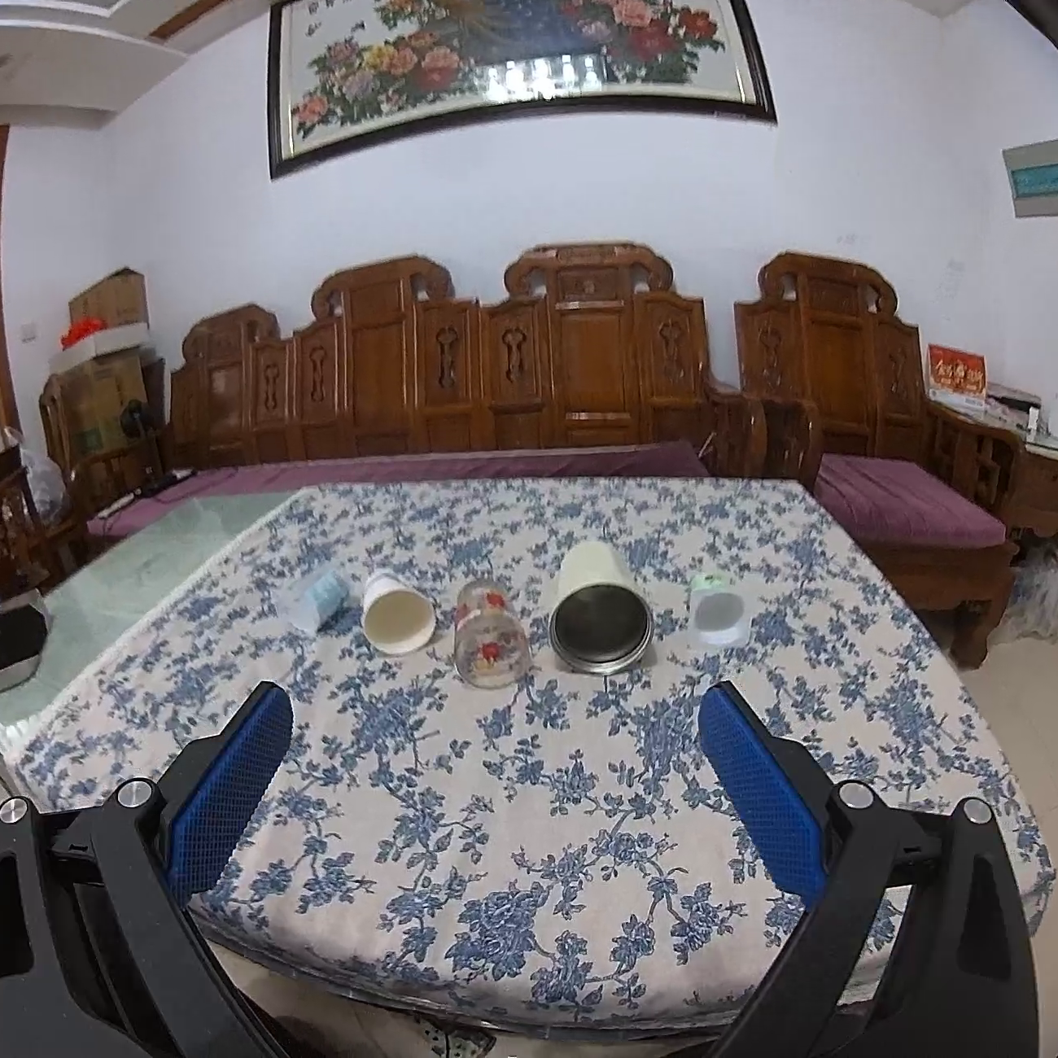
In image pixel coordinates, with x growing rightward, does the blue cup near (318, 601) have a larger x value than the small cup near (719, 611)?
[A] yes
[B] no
[B] no

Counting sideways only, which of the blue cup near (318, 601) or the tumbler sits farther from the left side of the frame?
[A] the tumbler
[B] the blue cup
[A] the tumbler

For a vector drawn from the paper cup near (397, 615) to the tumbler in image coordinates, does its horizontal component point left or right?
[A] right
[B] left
[A] right

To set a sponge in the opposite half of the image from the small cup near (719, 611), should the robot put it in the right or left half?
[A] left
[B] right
[A] left

